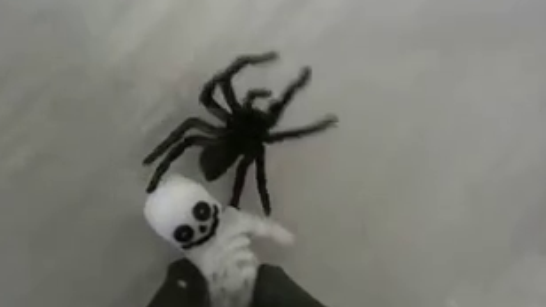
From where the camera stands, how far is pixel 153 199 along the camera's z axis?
89 millimetres

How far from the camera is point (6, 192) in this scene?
0.277 ft

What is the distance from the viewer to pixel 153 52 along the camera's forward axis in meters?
0.092

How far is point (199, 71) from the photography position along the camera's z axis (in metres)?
0.096

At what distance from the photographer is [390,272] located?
12.0 cm

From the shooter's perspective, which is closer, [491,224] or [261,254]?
[261,254]

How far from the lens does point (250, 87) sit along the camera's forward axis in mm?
101

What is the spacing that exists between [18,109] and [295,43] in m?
0.048

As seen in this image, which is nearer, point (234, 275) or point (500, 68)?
point (234, 275)

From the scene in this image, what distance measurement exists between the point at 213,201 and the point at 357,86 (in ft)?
0.120

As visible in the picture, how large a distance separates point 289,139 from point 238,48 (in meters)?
0.018

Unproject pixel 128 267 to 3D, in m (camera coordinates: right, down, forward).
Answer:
(-0.025, 0.019, 0.095)

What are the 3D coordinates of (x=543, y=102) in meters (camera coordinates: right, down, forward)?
(0.055, -0.010, 0.131)

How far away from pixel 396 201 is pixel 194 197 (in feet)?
0.151

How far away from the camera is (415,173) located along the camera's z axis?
4.69 inches

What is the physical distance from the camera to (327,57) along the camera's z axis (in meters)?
0.107
